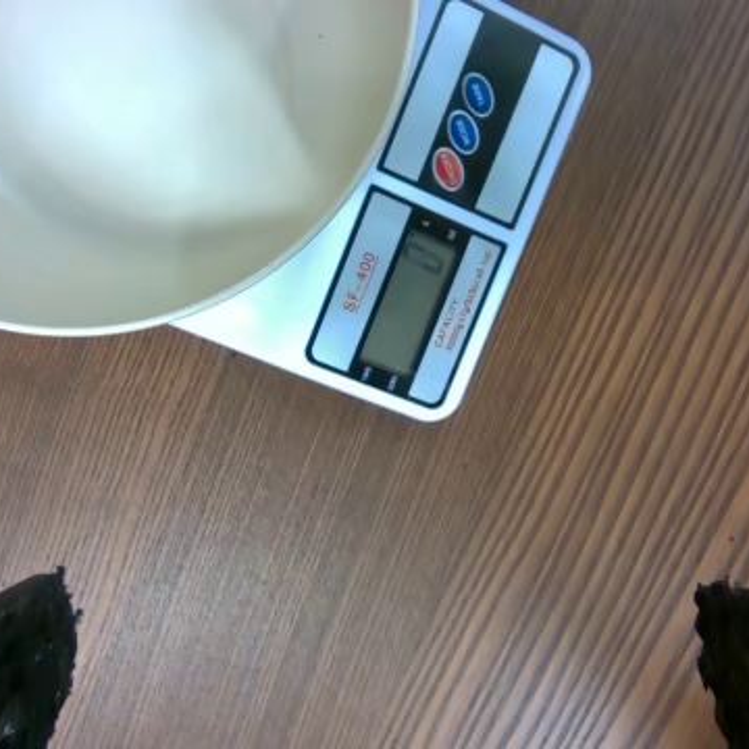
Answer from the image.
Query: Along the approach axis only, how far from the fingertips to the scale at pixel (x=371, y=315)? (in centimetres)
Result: approximately 16.4 centimeters
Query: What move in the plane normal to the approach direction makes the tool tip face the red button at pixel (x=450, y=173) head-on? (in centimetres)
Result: 1.7 centimeters right / 3.0 centimeters up
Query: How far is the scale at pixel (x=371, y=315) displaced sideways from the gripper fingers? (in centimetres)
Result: 1.2 centimeters left
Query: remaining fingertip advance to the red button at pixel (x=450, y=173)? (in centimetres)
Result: approximately 18.4 centimeters
